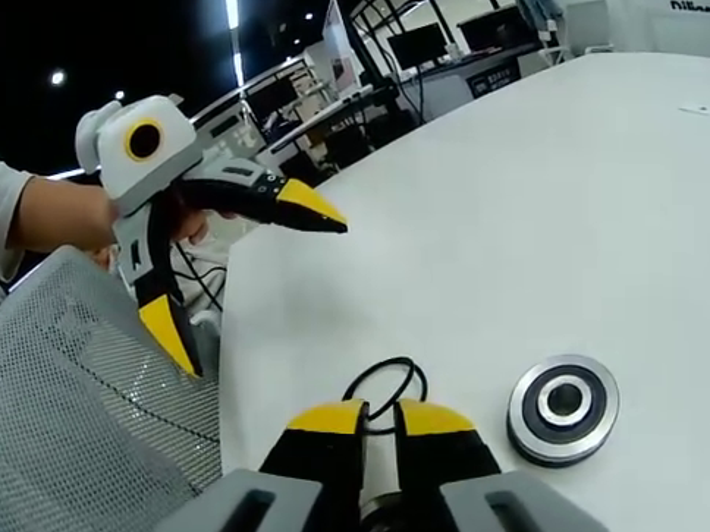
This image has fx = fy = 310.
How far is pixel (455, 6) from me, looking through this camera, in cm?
247.9 cm or so.
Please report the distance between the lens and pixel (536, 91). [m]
Estimated at 0.451 m.
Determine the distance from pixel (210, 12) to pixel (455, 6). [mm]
Best guess: 2779 mm.
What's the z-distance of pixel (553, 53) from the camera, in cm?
About 142.6 cm.
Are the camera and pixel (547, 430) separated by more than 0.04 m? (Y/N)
Y
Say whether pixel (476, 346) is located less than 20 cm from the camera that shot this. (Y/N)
Y
